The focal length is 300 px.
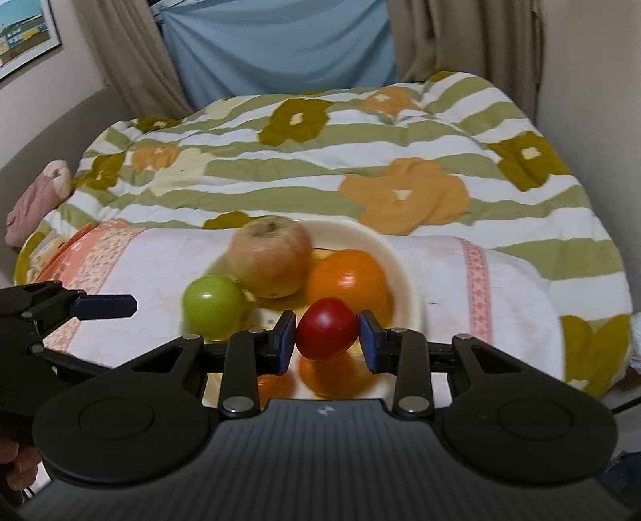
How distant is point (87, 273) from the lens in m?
0.360

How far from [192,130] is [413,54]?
961 mm

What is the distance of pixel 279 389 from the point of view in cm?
18.9

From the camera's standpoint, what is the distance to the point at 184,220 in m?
0.734

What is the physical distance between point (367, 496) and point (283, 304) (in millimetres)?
228

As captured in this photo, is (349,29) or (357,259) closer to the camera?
(357,259)

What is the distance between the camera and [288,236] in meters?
0.230

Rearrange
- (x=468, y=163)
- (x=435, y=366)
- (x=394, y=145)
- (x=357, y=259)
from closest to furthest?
(x=435, y=366) → (x=357, y=259) → (x=468, y=163) → (x=394, y=145)

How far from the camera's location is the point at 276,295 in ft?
0.783

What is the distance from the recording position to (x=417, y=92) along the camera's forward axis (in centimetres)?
97.9

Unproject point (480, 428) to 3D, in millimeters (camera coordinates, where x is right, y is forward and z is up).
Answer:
(30, 44, -35)

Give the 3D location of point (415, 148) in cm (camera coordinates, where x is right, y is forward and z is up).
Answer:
(22.2, 68.2, 24.3)

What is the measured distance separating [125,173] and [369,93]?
987 millimetres

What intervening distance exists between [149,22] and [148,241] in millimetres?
1416

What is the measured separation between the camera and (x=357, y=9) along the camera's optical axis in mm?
1003

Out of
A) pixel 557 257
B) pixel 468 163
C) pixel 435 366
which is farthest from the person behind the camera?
pixel 468 163

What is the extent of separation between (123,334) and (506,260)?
0.409 meters

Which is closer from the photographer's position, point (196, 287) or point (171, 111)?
point (196, 287)

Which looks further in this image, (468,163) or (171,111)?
(171,111)

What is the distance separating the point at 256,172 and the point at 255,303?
58.1cm

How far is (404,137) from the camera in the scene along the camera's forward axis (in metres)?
0.708

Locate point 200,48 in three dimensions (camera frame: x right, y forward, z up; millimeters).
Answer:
(-648, 1209, 1044)

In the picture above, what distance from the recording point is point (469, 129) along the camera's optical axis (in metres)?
0.767
